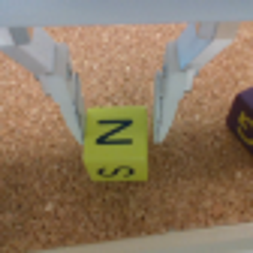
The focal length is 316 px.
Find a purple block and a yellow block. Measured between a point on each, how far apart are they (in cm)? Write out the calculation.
Purple block: at (242, 115), depth ≈ 18.9 cm
Yellow block: at (119, 145), depth ≈ 17.2 cm
Difference across the image ≈ 7.5 cm
Depth difference = 18.9 - 17.2 = 1.7 cm
Distance = √(difference across the image² + depth difference²) = √(7.5² + 1.7²) = 7.7 cm
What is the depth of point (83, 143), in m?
0.178
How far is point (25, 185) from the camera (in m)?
0.201
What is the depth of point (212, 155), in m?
0.202
